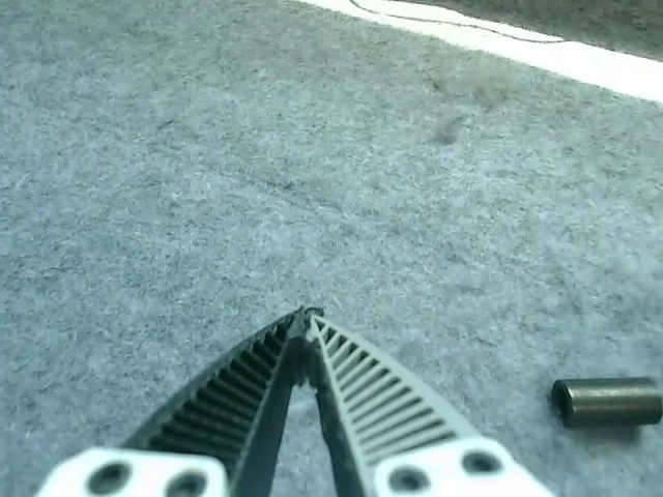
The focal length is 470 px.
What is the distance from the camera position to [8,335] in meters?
0.208

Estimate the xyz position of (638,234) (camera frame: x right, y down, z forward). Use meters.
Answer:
(0.151, -0.006, 0.230)

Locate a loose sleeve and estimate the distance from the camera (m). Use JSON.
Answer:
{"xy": [606, 403], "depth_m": 0.175}

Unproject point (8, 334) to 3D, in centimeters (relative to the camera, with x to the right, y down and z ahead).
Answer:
(-14.3, 3.9, 20.8)

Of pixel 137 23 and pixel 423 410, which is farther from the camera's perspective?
pixel 137 23

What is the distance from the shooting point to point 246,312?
212mm

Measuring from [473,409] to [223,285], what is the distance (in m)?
0.122

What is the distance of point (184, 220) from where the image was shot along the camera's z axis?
24.0cm

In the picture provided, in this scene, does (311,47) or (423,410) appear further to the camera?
(311,47)

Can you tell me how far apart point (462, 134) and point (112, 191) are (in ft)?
0.642

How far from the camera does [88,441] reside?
18.3 cm

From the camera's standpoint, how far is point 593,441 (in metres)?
0.181

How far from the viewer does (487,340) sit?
7.98 inches

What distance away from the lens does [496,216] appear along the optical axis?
9.32 inches

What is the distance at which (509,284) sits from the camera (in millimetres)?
217

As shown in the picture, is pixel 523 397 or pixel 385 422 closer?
pixel 385 422

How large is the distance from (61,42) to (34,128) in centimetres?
8.3

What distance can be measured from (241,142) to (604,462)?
0.228 metres
